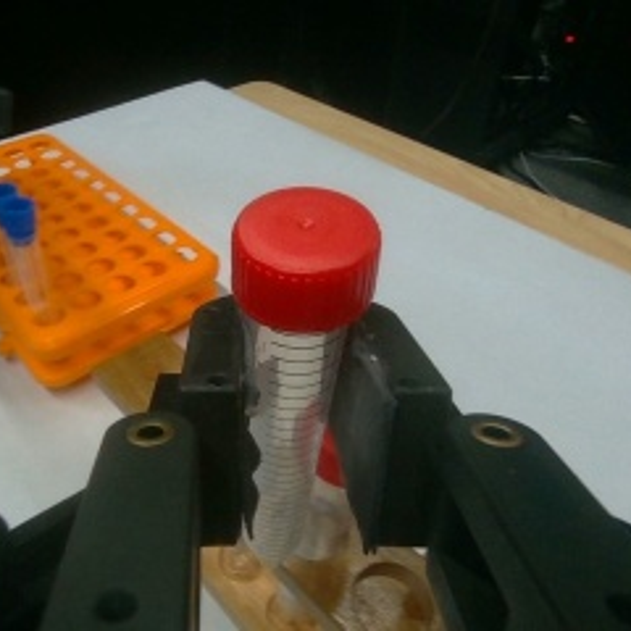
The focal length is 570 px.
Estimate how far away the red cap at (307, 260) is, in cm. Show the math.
Actual size ≈ 1.7 cm
Opposite edges: (232, 260), (379, 260)
Size in the image = 379 − 232 = 147 px
Distance = focal length × actual size / size in the image = 570 × 1.7 / 147 = 6.6 cm
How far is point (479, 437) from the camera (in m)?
0.069
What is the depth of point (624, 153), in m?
1.538
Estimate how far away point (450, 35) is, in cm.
142.0
